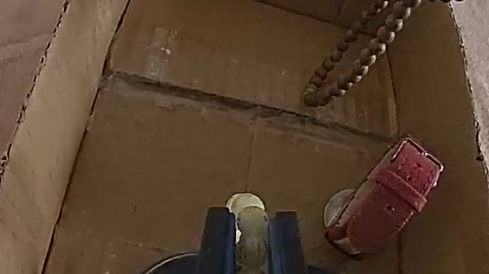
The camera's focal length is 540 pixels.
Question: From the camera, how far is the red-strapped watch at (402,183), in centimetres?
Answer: 19.3 centimetres.

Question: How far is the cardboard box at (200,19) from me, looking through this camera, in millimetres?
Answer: 286 millimetres.

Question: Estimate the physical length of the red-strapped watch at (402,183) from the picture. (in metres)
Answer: 0.054 metres.

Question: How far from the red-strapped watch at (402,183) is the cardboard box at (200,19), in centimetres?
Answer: 14.5 centimetres.

